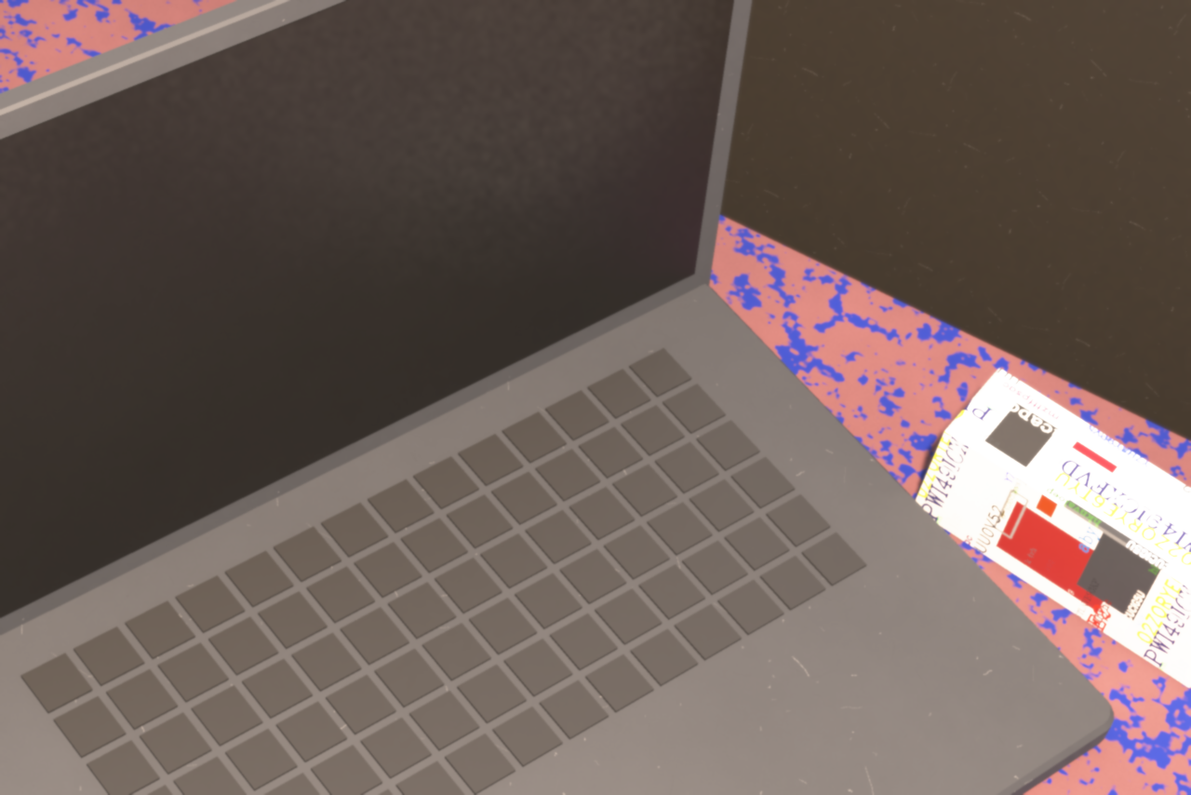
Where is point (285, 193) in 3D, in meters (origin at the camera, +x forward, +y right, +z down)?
(0.871, -0.093, -0.061)

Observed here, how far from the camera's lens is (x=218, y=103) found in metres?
0.828

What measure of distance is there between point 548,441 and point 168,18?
9.76 inches

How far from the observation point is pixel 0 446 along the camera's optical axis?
2.806 feet

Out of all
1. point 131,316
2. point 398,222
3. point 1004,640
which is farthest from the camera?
point 1004,640

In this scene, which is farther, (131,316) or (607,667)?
(607,667)

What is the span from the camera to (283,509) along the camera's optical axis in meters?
0.960

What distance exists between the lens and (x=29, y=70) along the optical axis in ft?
3.553

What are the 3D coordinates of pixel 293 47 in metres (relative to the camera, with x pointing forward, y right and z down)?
(0.834, -0.087, -0.101)

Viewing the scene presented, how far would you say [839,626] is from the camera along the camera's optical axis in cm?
96.8

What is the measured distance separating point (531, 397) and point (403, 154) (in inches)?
5.51

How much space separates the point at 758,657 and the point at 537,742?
84 millimetres

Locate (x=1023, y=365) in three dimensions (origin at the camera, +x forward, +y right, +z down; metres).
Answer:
(1.074, 0.159, -0.012)

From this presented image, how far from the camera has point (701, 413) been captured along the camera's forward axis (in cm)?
101.5

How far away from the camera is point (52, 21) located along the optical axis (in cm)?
110.1

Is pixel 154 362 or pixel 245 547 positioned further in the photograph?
pixel 245 547

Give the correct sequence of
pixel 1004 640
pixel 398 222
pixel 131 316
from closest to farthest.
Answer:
pixel 131 316
pixel 398 222
pixel 1004 640

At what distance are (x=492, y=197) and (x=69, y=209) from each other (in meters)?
0.171

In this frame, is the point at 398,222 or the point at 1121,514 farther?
the point at 1121,514

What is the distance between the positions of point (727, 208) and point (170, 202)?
0.663 meters

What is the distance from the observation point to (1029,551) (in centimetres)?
99.8

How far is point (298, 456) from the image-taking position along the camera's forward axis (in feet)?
3.135

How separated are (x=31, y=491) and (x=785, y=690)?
25.3 centimetres
